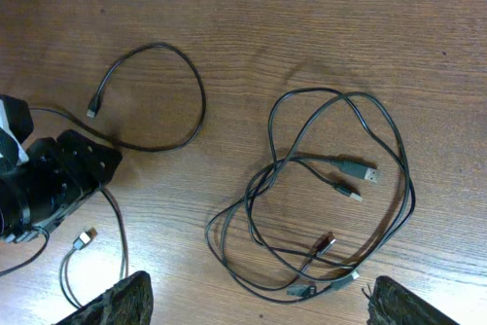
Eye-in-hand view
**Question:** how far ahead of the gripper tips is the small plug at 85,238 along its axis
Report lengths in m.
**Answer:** 0.278

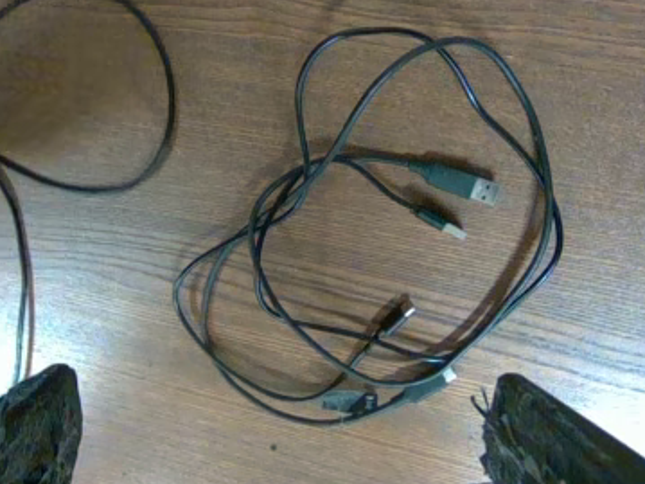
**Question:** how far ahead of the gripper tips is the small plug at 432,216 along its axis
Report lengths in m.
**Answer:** 0.216

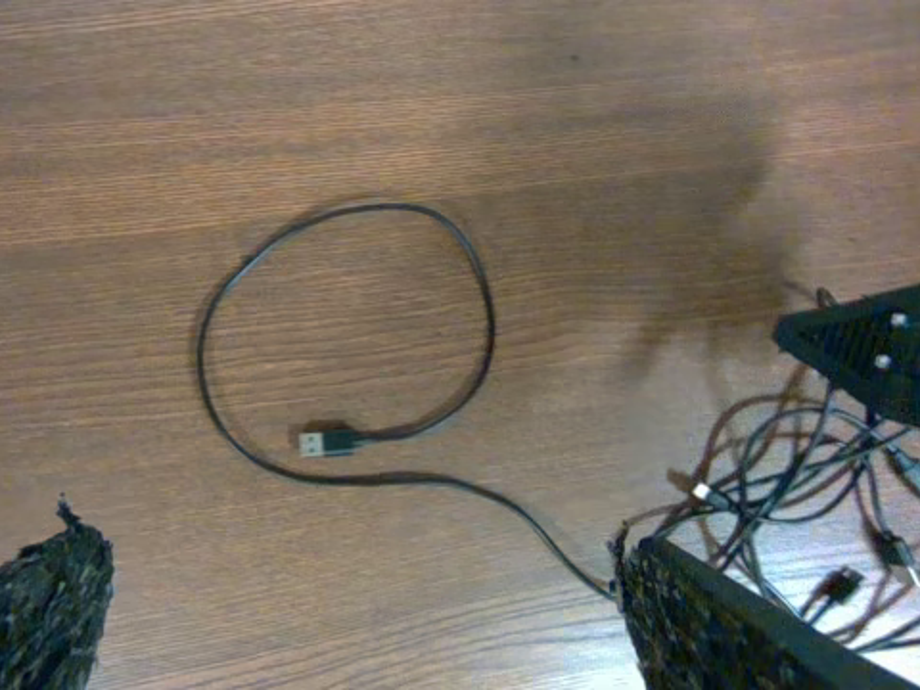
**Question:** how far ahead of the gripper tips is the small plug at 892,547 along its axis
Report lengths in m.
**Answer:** 0.217

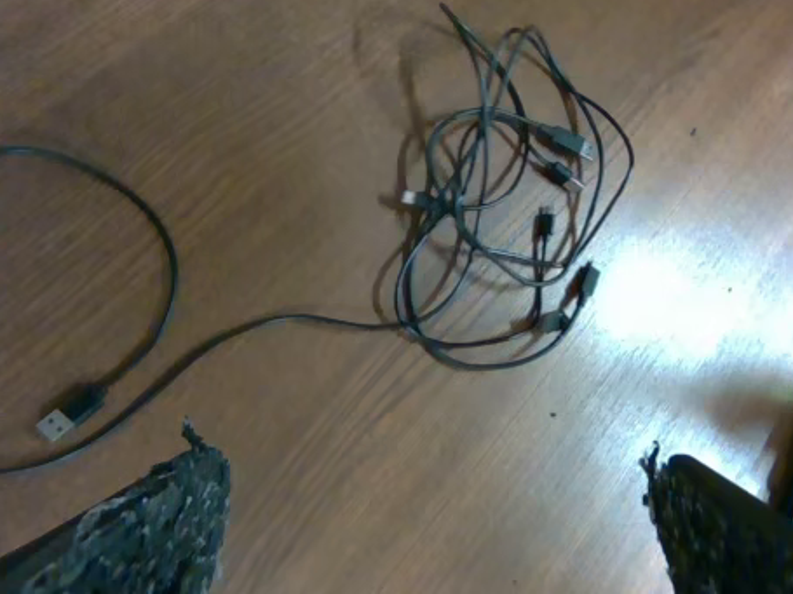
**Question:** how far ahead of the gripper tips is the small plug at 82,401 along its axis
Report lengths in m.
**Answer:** 0.171

